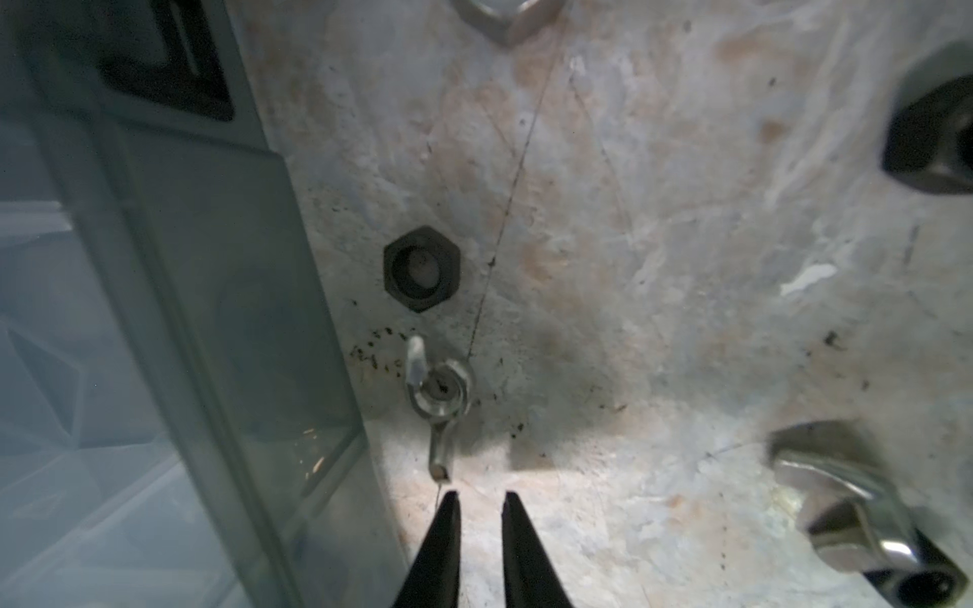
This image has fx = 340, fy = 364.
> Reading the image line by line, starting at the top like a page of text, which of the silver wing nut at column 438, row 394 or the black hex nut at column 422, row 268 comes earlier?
the black hex nut
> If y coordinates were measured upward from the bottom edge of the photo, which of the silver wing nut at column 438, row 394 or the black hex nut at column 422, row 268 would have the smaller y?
the silver wing nut
